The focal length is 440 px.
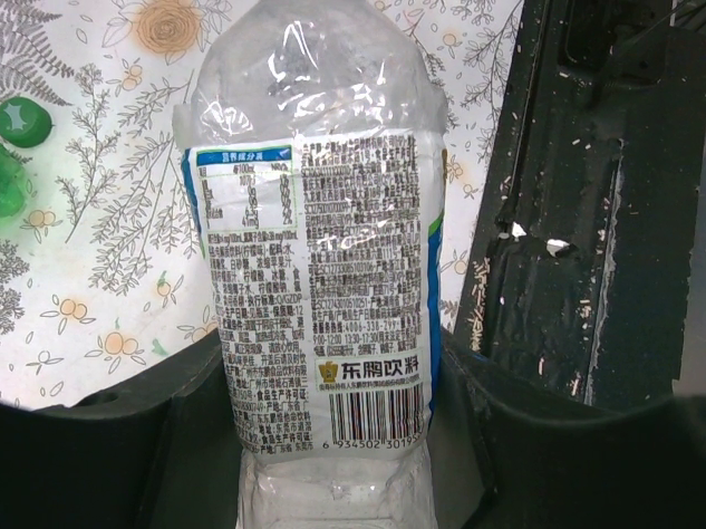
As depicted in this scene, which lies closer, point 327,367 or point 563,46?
point 327,367

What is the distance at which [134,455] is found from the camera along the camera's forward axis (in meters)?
0.059

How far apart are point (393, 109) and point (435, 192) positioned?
0.019 metres

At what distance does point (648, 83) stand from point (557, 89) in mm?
64

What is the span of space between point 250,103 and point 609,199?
0.919ft

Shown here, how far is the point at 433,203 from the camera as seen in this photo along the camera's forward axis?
9.3 cm

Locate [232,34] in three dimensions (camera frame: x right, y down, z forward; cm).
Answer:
(-2.6, -5.0, 9.4)

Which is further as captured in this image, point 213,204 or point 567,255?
point 567,255

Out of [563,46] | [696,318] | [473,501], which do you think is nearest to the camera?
[473,501]

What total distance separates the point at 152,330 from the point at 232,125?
0.679 feet

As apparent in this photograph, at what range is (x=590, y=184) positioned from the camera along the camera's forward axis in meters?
0.295

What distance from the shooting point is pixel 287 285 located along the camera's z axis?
0.089 meters

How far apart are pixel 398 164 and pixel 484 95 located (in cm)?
24.5

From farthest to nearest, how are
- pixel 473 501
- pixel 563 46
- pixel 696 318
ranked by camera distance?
pixel 563 46, pixel 696 318, pixel 473 501

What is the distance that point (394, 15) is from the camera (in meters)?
0.305

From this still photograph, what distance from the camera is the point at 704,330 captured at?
279 mm

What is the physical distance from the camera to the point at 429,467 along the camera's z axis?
0.341 feet

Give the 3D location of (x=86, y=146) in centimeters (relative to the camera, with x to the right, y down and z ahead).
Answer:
(-17.2, -7.6, 27.7)

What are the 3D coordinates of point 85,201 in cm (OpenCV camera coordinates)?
(-16.9, -4.0, 27.0)

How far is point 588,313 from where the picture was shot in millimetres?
279

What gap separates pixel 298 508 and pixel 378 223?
66 millimetres

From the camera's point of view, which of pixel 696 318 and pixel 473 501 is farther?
pixel 696 318

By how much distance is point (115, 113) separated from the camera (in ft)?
0.924
